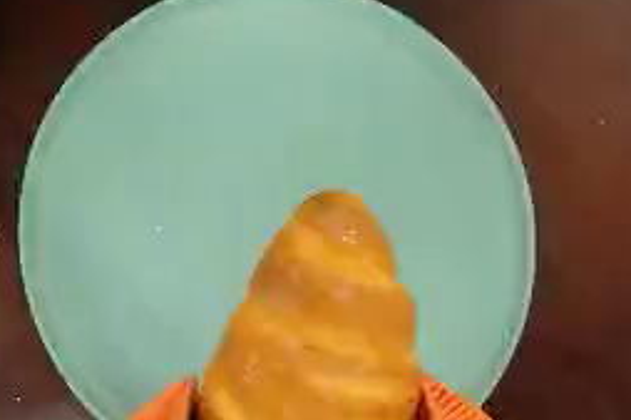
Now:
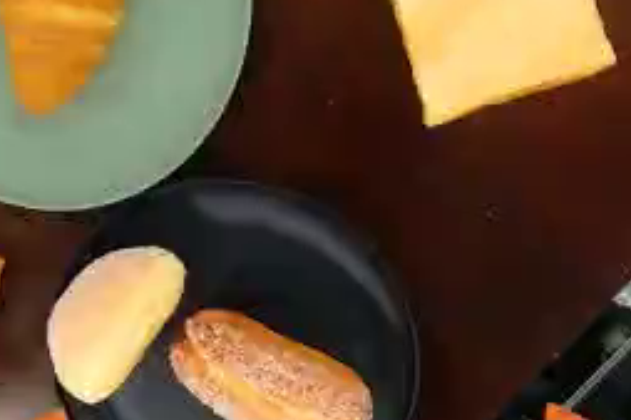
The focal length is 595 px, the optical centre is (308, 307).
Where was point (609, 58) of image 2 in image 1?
out of view
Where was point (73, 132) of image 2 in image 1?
hidden
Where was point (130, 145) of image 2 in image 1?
out of view
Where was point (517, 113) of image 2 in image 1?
out of view
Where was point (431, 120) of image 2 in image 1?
out of view
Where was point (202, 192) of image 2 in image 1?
out of view
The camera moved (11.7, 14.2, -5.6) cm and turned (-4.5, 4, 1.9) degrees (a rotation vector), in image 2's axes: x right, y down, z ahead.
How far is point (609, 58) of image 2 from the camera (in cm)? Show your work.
Match in image 1: out of view, so can't triangulate
Estimated depth: about 34.0 cm
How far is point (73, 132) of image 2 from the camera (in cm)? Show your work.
Match in image 1: hidden, so can't triangulate
Estimated depth: about 37.8 cm
